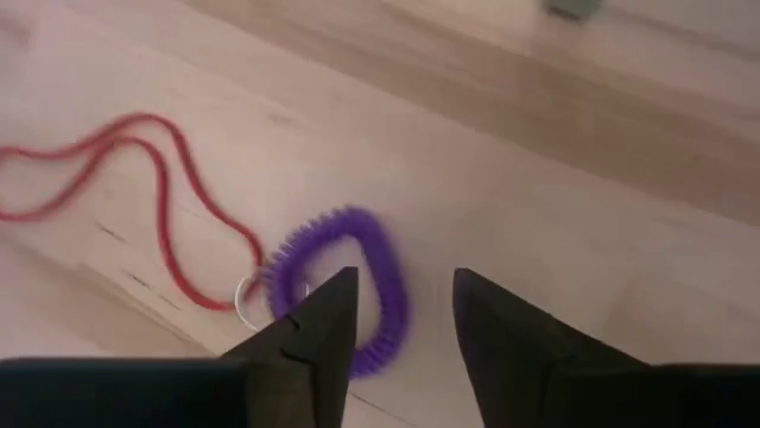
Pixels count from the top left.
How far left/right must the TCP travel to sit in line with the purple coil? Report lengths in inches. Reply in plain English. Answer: 0.8 inches left, roughly.
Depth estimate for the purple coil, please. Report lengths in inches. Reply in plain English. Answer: Looks like 5.1 inches.
